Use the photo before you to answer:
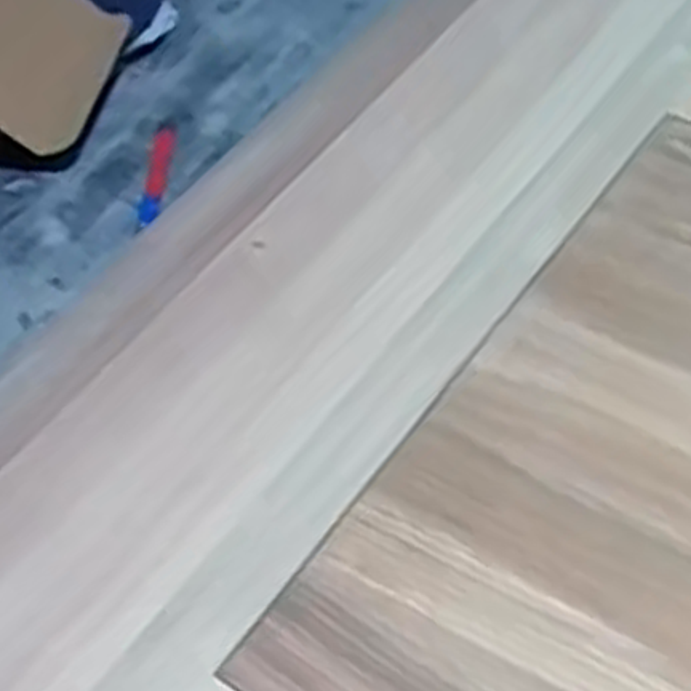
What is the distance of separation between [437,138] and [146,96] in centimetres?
18.8

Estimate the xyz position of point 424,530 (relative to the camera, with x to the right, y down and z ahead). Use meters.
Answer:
(0.034, 0.080, 0.481)

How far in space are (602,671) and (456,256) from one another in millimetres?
230

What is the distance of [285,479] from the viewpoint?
0.50m

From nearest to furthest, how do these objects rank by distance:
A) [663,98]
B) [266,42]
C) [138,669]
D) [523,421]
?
[138,669] < [523,421] < [663,98] < [266,42]

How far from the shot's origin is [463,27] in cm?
70.9

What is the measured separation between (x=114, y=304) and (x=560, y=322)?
221mm

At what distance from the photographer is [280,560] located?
47.0cm

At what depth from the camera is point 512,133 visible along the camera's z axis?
646 mm

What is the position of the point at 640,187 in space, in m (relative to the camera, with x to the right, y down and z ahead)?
(0.150, -0.079, 0.596)

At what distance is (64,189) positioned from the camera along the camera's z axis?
2.151 ft

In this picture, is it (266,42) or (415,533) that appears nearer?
(415,533)

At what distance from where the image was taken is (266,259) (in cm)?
59.2

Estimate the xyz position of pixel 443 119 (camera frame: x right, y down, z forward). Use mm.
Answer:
(55, -126, 656)

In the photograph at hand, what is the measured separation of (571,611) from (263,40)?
43.2 centimetres

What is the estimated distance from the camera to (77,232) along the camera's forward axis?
635mm

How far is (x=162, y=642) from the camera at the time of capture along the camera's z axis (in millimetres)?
444

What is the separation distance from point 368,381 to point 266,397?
0.163 ft

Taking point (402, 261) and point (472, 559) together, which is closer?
point (472, 559)

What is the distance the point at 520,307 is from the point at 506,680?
190 millimetres

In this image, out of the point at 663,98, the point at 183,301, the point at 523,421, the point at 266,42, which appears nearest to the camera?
the point at 523,421

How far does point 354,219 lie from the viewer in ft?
2.00

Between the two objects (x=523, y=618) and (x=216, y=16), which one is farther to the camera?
(x=216, y=16)
